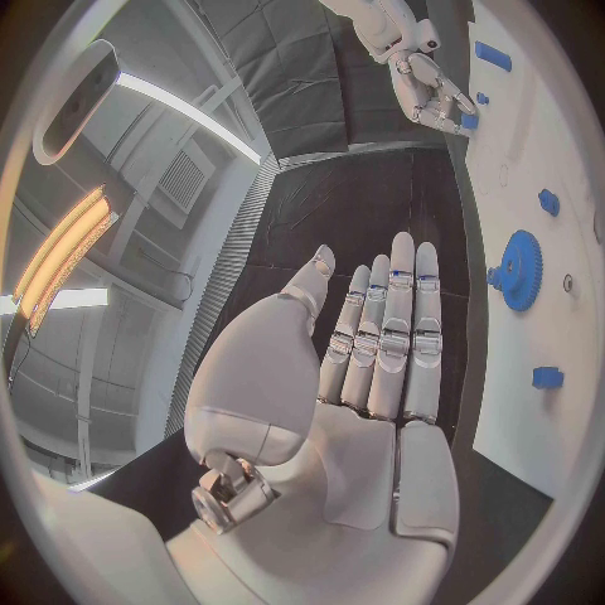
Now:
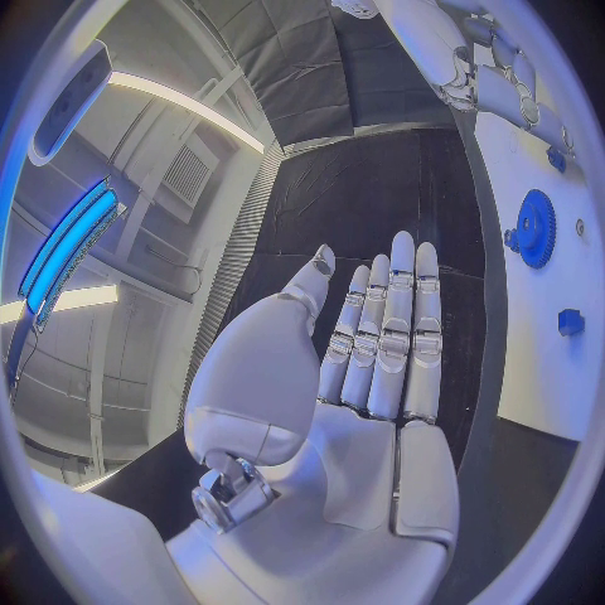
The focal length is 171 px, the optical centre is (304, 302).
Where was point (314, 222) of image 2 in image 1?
[306, 237]
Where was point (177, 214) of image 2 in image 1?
[171, 219]
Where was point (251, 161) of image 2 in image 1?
[247, 172]
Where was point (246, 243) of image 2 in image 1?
[238, 254]
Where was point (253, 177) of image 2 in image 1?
[249, 187]
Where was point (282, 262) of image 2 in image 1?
[274, 275]
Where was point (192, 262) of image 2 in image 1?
[184, 269]
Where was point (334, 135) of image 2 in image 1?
[329, 151]
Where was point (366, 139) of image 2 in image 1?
[360, 156]
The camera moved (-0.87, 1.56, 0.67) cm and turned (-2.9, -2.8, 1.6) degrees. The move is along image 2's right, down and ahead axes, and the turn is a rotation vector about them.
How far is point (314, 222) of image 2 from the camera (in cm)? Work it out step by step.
In image 1: (306, 237)
Lens distortion: too large to triangulate
Estimated depth: about 94.5 cm
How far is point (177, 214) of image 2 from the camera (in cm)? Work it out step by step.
In image 1: (171, 219)
Lens distortion: too large to triangulate
Estimated depth: about 171.2 cm
